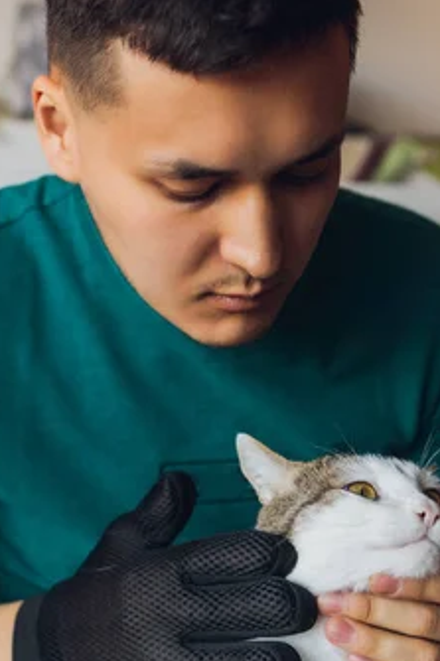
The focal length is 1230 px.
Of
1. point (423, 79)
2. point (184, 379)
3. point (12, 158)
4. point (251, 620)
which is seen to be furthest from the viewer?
point (423, 79)

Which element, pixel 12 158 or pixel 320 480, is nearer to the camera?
pixel 320 480

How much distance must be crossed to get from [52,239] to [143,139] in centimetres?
24

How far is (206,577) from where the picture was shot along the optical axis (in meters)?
0.80

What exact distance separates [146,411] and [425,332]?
0.26 meters

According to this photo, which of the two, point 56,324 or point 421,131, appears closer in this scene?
point 56,324

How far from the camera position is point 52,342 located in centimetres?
99

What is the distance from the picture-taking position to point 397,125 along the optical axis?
3433 millimetres

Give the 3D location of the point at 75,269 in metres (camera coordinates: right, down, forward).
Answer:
(-0.12, -0.05, 1.00)

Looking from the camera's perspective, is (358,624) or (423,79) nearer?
(358,624)

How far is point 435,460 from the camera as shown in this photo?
105 cm

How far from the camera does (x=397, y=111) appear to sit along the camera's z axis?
11.3ft

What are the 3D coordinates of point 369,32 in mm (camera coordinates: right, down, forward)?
(407, -810, 3389)

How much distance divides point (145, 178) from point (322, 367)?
28 cm

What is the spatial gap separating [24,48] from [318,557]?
2304mm

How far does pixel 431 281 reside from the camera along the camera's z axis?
1078 mm

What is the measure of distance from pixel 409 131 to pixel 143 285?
267 cm

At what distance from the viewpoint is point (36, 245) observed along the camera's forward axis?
1010 millimetres

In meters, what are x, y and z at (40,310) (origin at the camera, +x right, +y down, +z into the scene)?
(-0.15, -0.02, 1.00)

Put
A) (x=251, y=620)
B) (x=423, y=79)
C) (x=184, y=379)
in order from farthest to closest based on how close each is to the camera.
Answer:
(x=423, y=79)
(x=184, y=379)
(x=251, y=620)

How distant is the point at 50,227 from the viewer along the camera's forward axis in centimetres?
102

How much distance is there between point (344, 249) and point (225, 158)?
303 millimetres

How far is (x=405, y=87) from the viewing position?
3.44m
